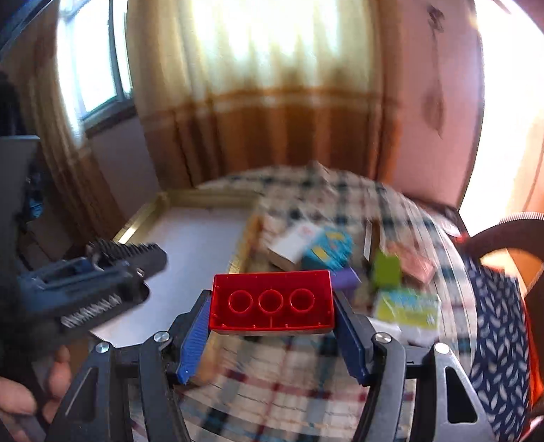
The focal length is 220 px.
**Question:** How far off is the red plastic toy brick at x=271, y=301 from whoever took this picture?
**Answer:** The depth is 103 mm.

**Question:** How far off is pixel x=132, y=329 from whoever took this picture?
**Answer:** The depth is 195 mm.

**Question:** How far off is pixel x=318, y=177 from whoever took this picture?
**Answer:** The depth is 442 mm.

**Question:** How far off is the shallow gold-rimmed tray at x=141, y=215 from whoever took this picture?
**Answer:** The depth is 319 mm.

